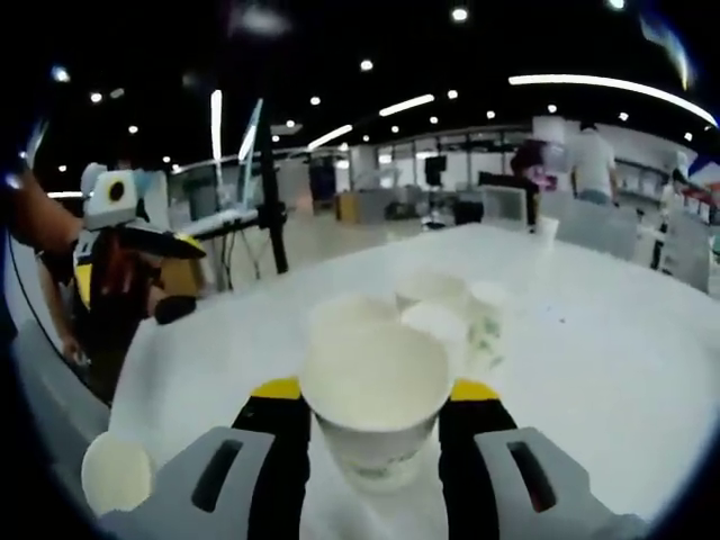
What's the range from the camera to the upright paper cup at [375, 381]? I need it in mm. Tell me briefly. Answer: 87 mm from the camera.
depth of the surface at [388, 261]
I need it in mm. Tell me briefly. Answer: That's 559 mm.
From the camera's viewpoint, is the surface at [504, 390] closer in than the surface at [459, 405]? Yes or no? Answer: no
